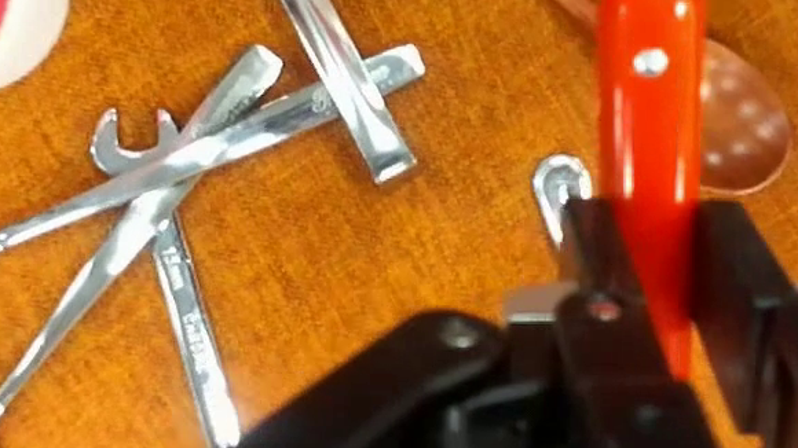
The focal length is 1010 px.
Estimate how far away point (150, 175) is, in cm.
31.0
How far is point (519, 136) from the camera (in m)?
0.325
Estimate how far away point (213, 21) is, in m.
0.315
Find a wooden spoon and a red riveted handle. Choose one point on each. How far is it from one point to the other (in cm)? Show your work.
Wooden spoon: at (746, 127), depth ≈ 31.6 cm
Red riveted handle: at (648, 10), depth ≈ 16.1 cm
Difference in the image plane ≈ 5.8 cm
Depth difference = 31.6 − 16.1 = 15.5 cm
Distance = √(difference in the image plane² + depth difference²) = √(5.8² + 15.5²) = 16.5 cm
